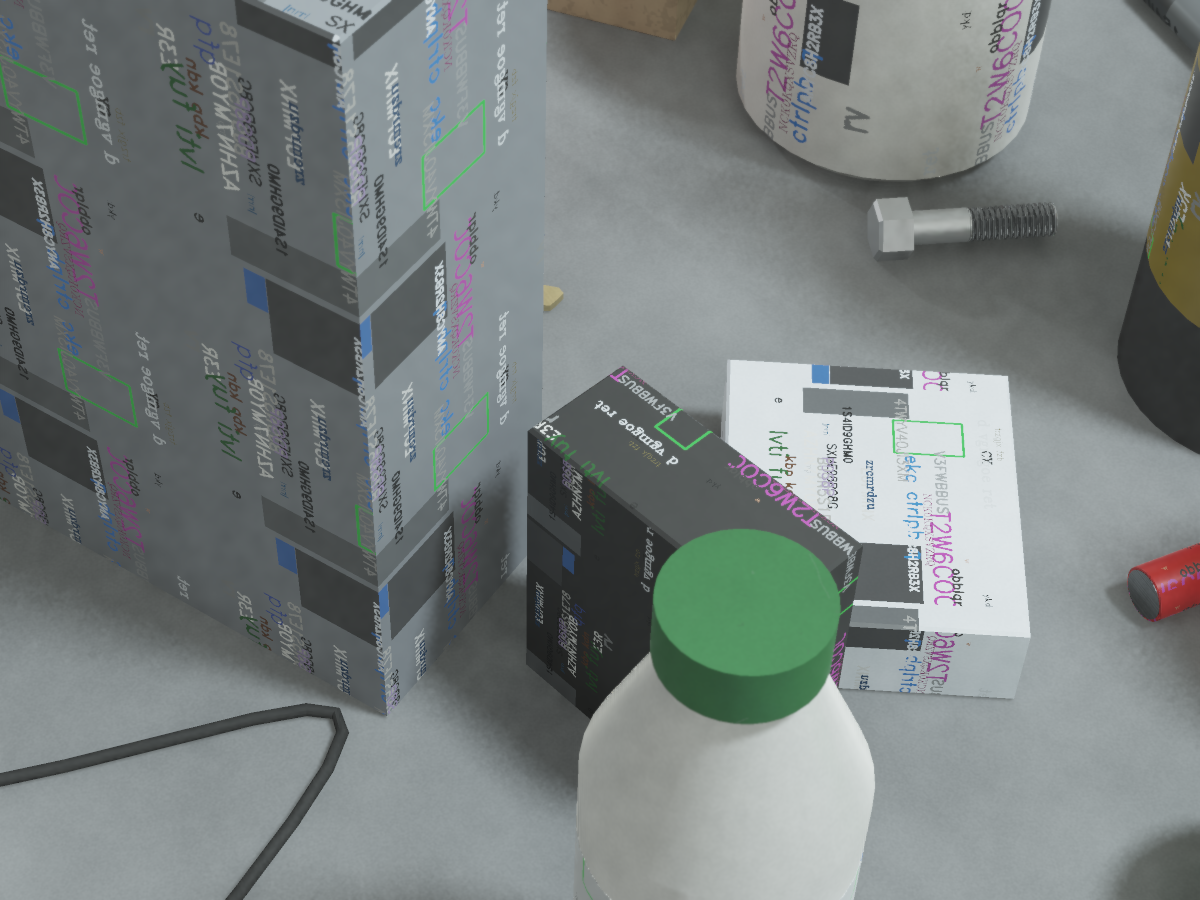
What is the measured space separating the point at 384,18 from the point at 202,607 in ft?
0.66

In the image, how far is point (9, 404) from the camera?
0.55 metres

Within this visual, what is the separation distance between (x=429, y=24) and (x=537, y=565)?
0.481 ft

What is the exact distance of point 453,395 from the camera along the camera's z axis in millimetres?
499

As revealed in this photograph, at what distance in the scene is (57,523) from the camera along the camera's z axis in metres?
0.58

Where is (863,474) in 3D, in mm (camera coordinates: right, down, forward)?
(65, 6, 566)

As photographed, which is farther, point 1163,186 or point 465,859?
point 1163,186

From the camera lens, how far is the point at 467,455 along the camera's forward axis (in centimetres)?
51.9

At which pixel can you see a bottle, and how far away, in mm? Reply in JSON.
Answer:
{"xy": [728, 740], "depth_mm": 375}

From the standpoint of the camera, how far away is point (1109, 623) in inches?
22.42

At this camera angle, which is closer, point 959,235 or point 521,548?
point 521,548

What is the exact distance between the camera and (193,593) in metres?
0.56

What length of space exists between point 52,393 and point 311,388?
9.2 centimetres

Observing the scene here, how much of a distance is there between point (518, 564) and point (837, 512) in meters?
0.08

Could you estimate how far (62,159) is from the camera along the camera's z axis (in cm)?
46.9

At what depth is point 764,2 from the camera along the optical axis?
2.145 ft

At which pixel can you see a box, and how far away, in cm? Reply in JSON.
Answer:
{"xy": [906, 510], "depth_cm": 55.9}

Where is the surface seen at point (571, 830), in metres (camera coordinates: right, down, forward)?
(-0.006, 0.087, 0.525)

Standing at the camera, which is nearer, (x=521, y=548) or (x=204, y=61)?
(x=204, y=61)
